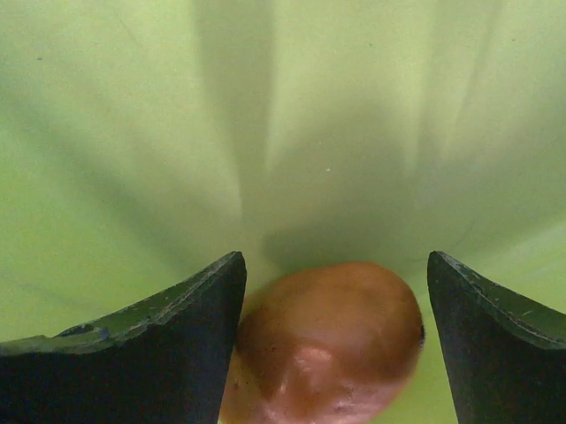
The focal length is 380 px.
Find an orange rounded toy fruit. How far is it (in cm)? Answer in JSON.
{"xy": [327, 349], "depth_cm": 12.2}
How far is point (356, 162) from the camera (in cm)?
14.6
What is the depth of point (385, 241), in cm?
16.7
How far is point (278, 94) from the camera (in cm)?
13.0
